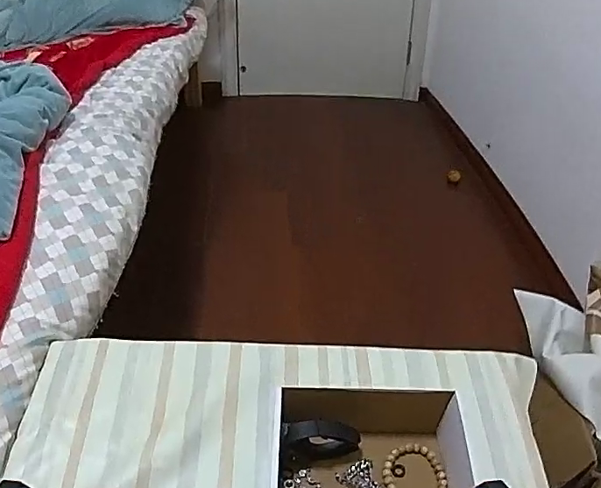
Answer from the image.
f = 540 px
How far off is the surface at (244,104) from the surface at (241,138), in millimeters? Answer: ~356 millimeters
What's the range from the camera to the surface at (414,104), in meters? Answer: About 2.445 meters.
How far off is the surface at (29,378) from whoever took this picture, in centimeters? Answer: 52.5 centimeters or so.
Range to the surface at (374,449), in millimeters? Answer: Somewhere near 502 millimeters.
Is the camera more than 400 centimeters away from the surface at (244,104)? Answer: no
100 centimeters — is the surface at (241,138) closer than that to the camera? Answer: no
